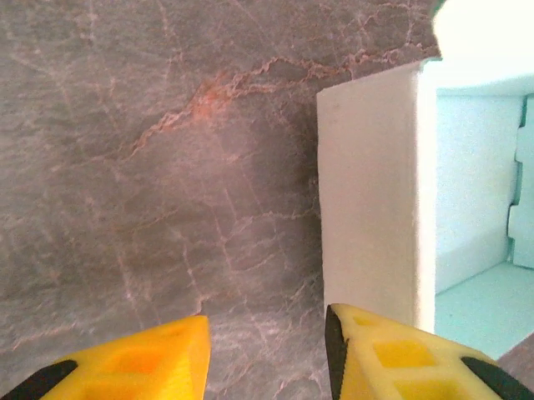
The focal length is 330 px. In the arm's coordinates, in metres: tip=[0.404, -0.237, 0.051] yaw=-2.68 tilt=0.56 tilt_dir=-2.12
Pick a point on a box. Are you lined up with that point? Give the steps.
Box: pixel (421, 177)
Where the gripper would land: (224, 278)
Offset right in the picture ~ 0.032 m
Offset up in the picture ~ 0.041 m
Picture right, in the arm's axes = (cos(yaw), sin(yaw)) = (cos(-2.68), sin(-2.68)) = (-0.895, -0.445)
Picture up, in the arm's axes = (-sin(yaw), cos(yaw)) = (0.445, -0.895)
Move = offset right * picture right + offset up * picture up = 0.032 * (-0.895, -0.445) + 0.041 * (0.445, -0.895) = (-0.010, -0.051) m
Goal = tip + move = (0.404, -0.237) + (-0.010, -0.051) = (0.394, -0.288) m
Length of the move = sqrt((-0.010)**2 + (-0.051)**2) = 0.052 m
Lined up (within 0.02 m)? 0.052 >= 0.02, so no
